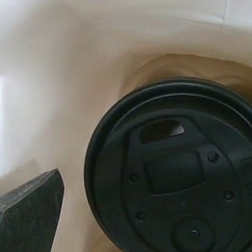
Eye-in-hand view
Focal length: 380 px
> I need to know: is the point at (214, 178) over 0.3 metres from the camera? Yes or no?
No
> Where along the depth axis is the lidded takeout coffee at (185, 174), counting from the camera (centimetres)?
Approx. 15.1 centimetres
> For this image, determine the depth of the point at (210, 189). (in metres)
Approx. 0.149 metres
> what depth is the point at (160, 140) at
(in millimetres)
Approx. 150 millimetres
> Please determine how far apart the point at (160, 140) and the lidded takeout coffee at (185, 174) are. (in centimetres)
Approx. 1.7 centimetres
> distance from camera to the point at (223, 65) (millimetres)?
Approx. 191 millimetres
